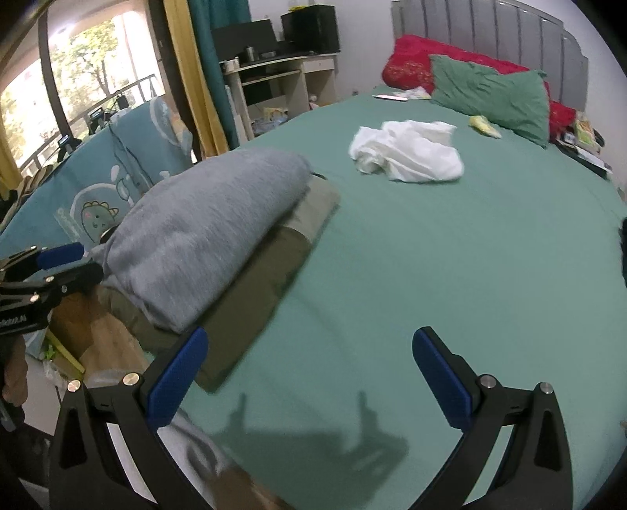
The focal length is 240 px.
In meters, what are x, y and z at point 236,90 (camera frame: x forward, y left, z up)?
(1.107, 0.440, 0.994)

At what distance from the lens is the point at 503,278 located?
0.749 feet

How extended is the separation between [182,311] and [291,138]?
0.560 m

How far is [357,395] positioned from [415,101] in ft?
3.956

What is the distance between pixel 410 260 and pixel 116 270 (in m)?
0.332

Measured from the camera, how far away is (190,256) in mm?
194

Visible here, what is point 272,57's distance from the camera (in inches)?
43.01

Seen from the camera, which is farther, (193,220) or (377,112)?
(377,112)

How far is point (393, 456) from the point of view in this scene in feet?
0.469

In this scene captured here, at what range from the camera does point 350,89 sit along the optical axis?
156.1 centimetres

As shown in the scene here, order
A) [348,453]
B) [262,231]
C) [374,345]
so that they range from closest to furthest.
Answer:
[348,453]
[374,345]
[262,231]

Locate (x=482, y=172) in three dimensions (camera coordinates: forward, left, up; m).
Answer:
(0.397, -0.368, 0.187)

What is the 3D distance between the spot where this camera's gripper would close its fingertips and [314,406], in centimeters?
10.8

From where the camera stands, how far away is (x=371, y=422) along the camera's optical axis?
0.168 m

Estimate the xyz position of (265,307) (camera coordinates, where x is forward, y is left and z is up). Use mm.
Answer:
(254, 50, -51)

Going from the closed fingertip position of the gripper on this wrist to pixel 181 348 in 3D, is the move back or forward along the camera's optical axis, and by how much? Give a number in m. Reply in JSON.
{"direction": "back", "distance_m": 0.045}

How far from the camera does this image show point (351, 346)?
0.718ft

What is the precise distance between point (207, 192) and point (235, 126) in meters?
1.292

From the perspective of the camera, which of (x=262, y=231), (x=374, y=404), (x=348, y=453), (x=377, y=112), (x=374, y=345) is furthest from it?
(x=377, y=112)

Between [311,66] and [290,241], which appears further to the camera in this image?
[311,66]

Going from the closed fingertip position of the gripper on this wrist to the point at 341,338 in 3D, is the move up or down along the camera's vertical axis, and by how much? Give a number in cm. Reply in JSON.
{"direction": "down", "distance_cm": 4.0}

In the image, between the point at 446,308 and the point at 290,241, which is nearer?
the point at 446,308

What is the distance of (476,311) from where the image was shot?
211mm

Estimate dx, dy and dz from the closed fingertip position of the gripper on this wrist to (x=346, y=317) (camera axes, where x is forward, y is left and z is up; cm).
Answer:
(11.1, -3.5, -2.2)

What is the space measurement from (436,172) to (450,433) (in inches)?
15.62

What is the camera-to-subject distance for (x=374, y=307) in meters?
0.243

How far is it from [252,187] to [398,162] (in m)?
0.277
